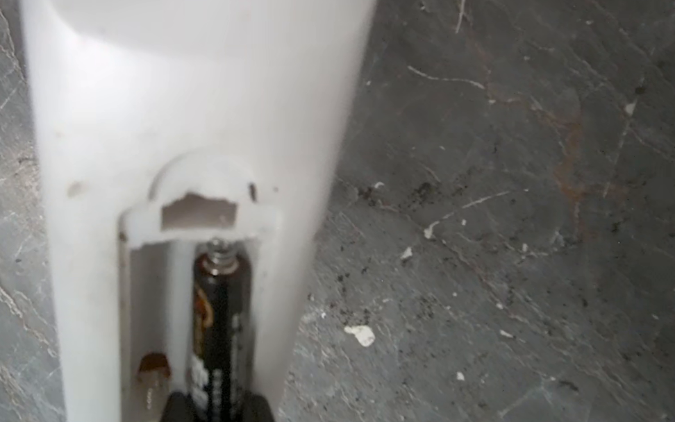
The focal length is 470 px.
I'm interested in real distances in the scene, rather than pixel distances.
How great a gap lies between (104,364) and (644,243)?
0.227 m

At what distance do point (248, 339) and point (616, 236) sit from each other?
19.7cm

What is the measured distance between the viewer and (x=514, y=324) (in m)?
0.232

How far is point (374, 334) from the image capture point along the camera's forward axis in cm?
22.2

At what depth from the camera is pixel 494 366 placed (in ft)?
0.765

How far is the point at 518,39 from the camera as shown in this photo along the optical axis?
8.35 inches

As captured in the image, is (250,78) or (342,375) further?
(342,375)

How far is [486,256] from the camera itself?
22.5 centimetres

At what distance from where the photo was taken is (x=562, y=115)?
22.1 centimetres

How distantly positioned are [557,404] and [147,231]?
0.221m

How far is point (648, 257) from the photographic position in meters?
0.237

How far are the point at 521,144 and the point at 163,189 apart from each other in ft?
0.608

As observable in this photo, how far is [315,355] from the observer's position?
0.218m

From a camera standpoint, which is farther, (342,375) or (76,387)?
(342,375)

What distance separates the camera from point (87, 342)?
7.6 cm

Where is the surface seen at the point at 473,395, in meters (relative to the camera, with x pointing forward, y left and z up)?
(0.234, -0.054, -0.073)

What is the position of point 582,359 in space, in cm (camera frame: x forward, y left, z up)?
(23.9, -9.9, -5.7)

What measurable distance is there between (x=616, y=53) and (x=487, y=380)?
0.458 ft

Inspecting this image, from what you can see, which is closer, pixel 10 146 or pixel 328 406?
pixel 10 146

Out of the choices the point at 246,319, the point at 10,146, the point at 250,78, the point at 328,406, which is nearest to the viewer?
the point at 250,78

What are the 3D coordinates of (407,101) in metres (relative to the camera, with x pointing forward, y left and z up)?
(0.208, -0.028, 0.044)

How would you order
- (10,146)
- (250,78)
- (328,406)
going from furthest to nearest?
(328,406), (10,146), (250,78)

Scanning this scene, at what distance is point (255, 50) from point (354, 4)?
0.014m
